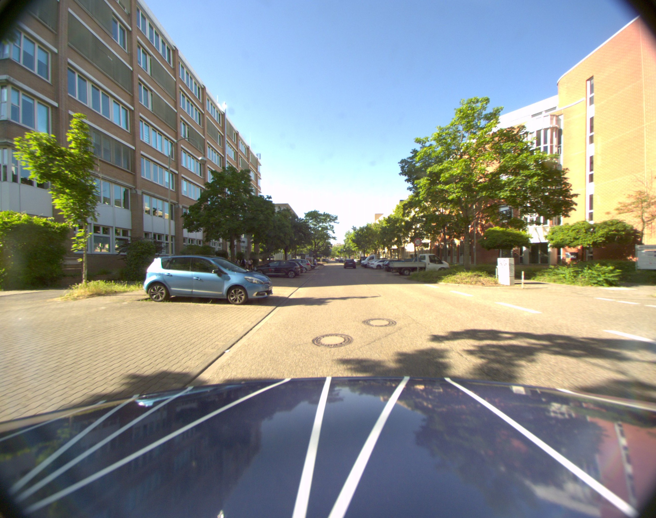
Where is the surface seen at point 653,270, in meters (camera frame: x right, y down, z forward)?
(19.35, 0.53, 13.74)

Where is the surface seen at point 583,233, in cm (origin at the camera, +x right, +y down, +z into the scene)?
(2038, -229, 1844)

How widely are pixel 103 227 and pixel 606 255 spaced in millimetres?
41051

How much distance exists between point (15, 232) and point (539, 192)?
23.9 m

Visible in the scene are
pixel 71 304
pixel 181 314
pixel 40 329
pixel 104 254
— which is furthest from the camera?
pixel 104 254

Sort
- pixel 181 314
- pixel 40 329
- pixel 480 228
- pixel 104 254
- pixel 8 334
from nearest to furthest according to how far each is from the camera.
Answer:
pixel 8 334 < pixel 40 329 < pixel 181 314 < pixel 104 254 < pixel 480 228

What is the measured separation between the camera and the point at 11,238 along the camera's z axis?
9.88 meters

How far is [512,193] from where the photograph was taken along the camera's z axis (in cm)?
1117

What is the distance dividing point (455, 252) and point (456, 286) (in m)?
24.7

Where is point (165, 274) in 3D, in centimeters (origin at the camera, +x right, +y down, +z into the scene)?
(-550, 45, 775)

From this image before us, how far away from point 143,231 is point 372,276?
68.6 ft

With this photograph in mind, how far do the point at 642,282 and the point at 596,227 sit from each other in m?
8.11

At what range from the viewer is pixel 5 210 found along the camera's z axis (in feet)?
40.4

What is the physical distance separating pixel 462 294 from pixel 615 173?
21.8 metres

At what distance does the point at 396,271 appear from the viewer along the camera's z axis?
70.2ft

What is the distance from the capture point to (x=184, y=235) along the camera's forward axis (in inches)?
1053

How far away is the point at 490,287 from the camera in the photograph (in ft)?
39.3

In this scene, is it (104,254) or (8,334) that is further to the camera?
(104,254)

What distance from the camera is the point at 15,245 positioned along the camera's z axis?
999cm

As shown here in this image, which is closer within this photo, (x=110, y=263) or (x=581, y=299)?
(x=581, y=299)

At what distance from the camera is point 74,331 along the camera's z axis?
4.89 m

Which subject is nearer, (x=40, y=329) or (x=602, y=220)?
(x=40, y=329)

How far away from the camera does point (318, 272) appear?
2821 cm
